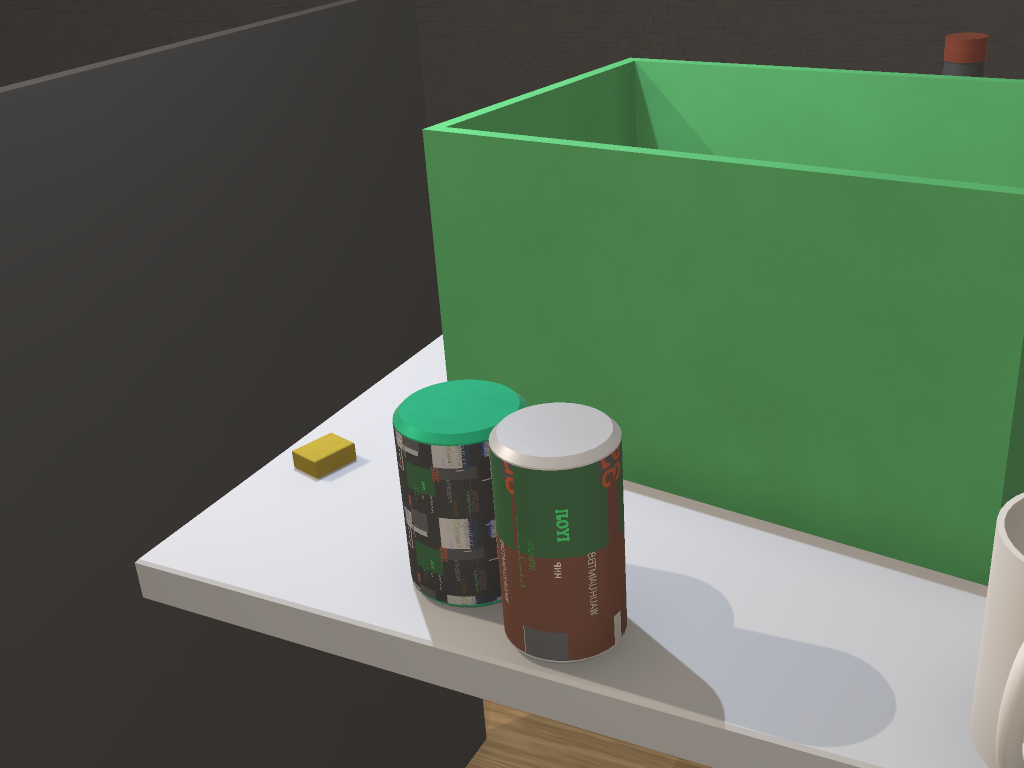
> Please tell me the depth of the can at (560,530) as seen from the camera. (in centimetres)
56.1
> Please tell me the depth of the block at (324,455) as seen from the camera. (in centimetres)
79.5
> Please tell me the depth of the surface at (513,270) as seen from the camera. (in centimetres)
75.3
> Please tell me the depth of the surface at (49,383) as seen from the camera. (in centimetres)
96.2
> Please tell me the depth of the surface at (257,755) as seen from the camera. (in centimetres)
129.7
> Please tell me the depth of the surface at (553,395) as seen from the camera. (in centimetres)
77.5
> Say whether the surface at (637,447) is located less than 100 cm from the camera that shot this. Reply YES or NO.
YES
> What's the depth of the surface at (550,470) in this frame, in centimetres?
54.7
